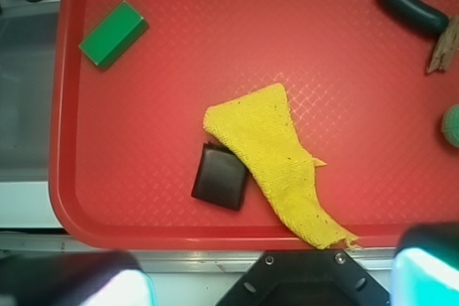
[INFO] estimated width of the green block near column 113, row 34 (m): 0.034
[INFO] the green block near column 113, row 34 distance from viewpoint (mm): 295
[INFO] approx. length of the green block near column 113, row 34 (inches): 2.5
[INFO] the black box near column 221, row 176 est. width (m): 0.041
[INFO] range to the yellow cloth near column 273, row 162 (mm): 281
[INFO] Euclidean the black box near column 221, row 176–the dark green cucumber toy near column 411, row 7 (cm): 23.7
